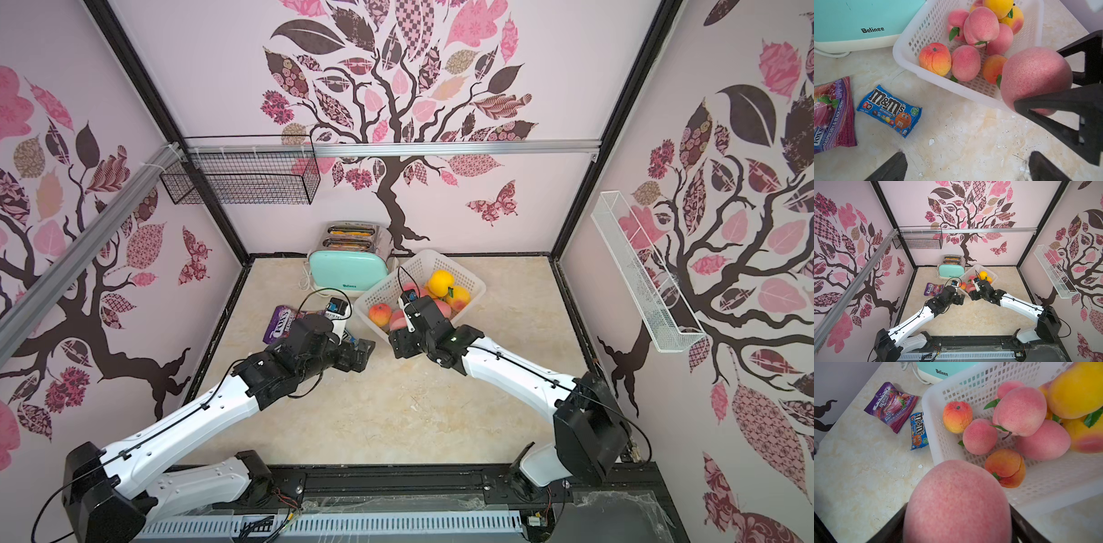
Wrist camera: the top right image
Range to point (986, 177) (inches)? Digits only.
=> 10.6
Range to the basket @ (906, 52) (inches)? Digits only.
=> 9.8
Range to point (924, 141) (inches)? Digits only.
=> 11.0
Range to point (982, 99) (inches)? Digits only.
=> 8.5
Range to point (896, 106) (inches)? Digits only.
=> 11.1
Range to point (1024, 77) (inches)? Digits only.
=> 5.4
